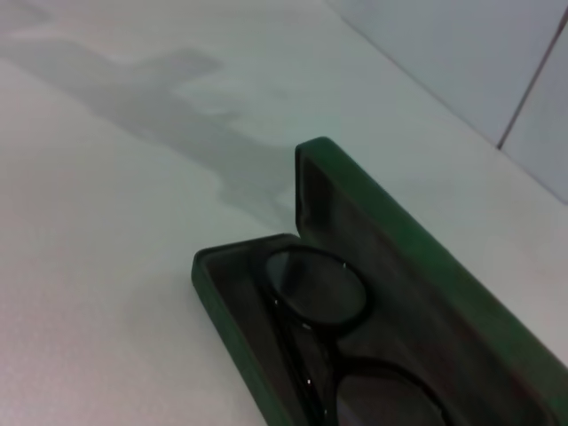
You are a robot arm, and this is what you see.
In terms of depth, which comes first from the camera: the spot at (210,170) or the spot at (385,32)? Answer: Should be the spot at (210,170).
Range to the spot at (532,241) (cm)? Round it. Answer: Approximately 34 centimetres.
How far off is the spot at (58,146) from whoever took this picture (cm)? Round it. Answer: The camera is 31 centimetres from the spot at (58,146).
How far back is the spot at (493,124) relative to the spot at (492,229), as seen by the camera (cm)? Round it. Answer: The spot at (493,124) sits 8 centimetres further back.
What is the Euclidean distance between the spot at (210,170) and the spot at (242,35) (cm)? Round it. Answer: Around 21 centimetres, point to point.
